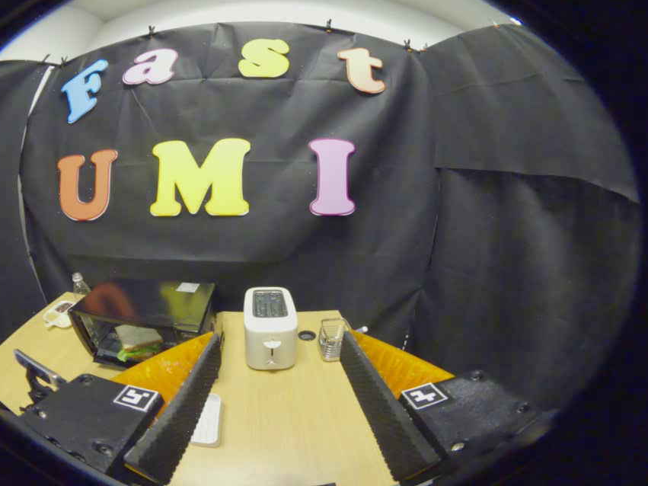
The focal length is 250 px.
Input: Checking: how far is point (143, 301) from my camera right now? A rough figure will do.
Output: 0.42 meters
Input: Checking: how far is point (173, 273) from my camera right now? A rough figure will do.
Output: 0.72 meters
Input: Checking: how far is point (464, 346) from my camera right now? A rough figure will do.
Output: 0.66 meters
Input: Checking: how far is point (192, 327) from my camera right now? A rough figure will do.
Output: 0.37 meters
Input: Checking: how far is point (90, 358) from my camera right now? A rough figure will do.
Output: 0.34 meters
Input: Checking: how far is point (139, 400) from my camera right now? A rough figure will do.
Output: 0.05 meters
